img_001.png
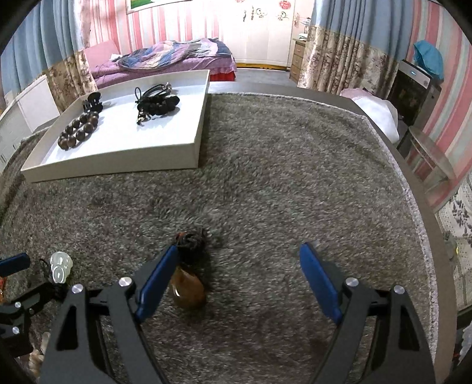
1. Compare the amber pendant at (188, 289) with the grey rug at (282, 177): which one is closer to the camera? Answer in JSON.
{"answer": "amber pendant"}
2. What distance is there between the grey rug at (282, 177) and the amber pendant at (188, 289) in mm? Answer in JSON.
{"answer_mm": 137}
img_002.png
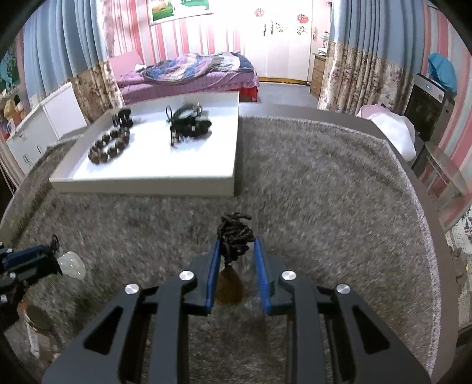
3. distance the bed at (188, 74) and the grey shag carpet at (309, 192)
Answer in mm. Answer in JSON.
{"answer_mm": 2107}
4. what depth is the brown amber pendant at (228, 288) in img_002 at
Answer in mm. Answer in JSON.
{"answer_mm": 119}
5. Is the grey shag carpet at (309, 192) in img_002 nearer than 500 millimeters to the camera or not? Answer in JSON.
{"answer": true}
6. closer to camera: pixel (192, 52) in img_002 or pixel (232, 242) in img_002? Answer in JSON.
{"answer": "pixel (232, 242) in img_002"}
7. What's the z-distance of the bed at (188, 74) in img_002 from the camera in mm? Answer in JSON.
{"answer_mm": 1689}
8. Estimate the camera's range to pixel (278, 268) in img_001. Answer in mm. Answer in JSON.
{"answer_mm": 130}
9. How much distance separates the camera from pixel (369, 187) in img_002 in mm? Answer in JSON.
{"answer_mm": 205}
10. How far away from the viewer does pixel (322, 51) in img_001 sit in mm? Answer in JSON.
{"answer_mm": 997}
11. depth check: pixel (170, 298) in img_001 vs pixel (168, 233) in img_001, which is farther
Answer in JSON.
{"answer": "pixel (168, 233) in img_001"}
